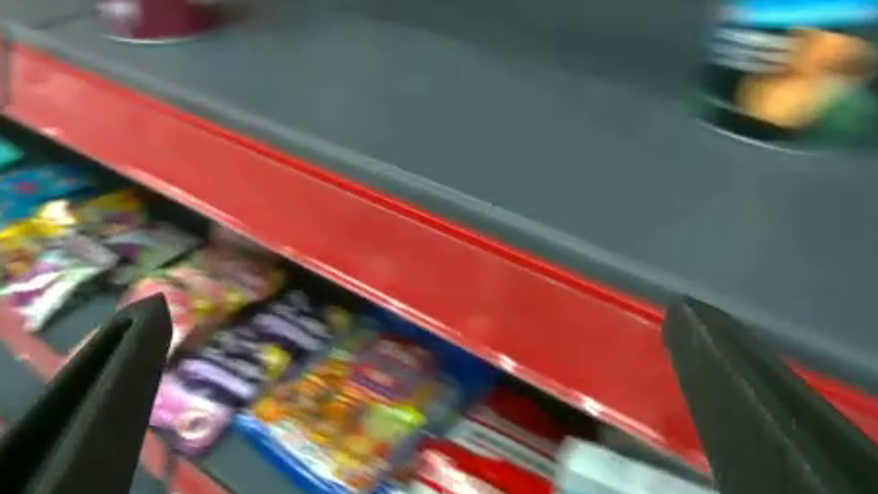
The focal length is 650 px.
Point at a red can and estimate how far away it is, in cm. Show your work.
Pixel: (151, 14)
Opposite edges: (100, 14), (218, 14)
Size in pixels = 218 − 100 = 118 px
Real size ≈ 6.2 cm
Distance from the camera = focal length × real size ÷ size in pixels = 650 × 6.2 ÷ 118 = 34.2 cm
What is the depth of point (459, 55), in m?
0.348
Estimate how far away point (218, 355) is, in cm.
75.2
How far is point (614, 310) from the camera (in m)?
0.203
